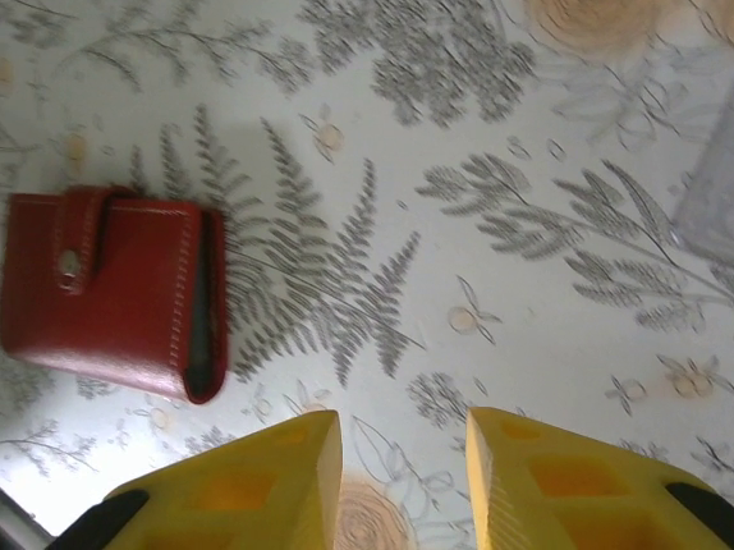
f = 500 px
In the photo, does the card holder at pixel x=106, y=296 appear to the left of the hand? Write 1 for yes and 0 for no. 1
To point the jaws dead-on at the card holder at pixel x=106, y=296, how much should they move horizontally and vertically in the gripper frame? 4.2 in to the left; 0.9 in down
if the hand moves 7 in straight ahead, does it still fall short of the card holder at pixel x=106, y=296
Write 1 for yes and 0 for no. 0
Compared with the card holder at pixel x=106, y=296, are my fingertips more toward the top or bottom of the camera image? bottom
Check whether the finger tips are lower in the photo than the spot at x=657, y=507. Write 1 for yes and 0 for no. 0
